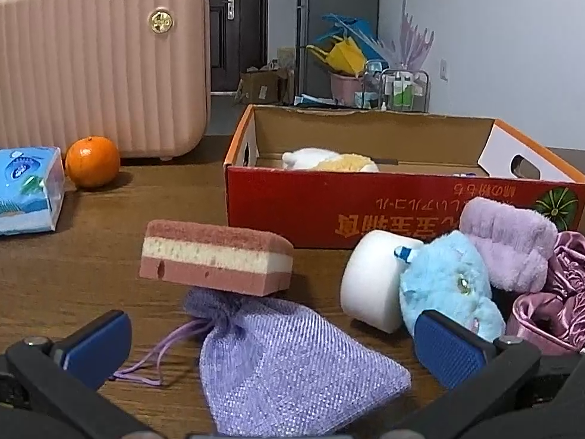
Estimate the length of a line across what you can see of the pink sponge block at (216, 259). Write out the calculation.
True span ≈ 3.2 cm
Edge pixels: (212, 288), (222, 226)
Span in the image = √((222 − 212)² + (288 − 226)²) = 63 px
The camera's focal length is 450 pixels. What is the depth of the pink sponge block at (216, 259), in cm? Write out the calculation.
Distance from the camera = focal length × true span ÷ span in the image = 450 × 3.2 ÷ 63 = 22.9 cm
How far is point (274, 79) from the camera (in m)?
4.159
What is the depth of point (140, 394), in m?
0.218
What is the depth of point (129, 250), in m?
0.357
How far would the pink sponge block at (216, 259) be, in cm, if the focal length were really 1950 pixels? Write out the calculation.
Distance from the camera = focal length × true span ÷ span in the image = 1950 × 3.2 ÷ 63 = 99.0 cm
